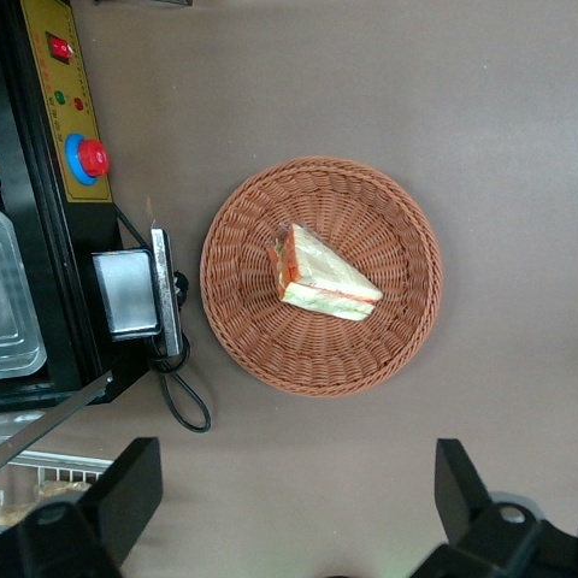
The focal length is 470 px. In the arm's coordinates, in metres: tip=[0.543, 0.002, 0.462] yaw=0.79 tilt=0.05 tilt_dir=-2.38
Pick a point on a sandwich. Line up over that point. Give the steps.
Sandwich: pixel (320, 276)
Going straight down, the gripper lands at: (340, 288)
Error right in the image ≈ -0.020 m
Error up in the image ≈ 0.016 m
Image right, in the arm's axes = (cos(yaw), sin(yaw)) = (cos(0.79), sin(0.79)) = (0.704, 0.710)
Image up, in the arm's axes = (-sin(yaw), cos(yaw)) = (-0.710, 0.704)
Move = error right * image right + error up * image up = -0.020 * (0.704, 0.710) + 0.016 * (-0.710, 0.704) = (-0.025, -0.003) m
Goal = tip + move = (0.543, 0.002) + (-0.025, -0.003) = (0.518, -0.001) m
Distance to move = sqrt((-0.025)^2 + (-0.003)^2) = 0.025 m
Already lined up (within 0.02 m)? 0.025 >= 0.02, so no
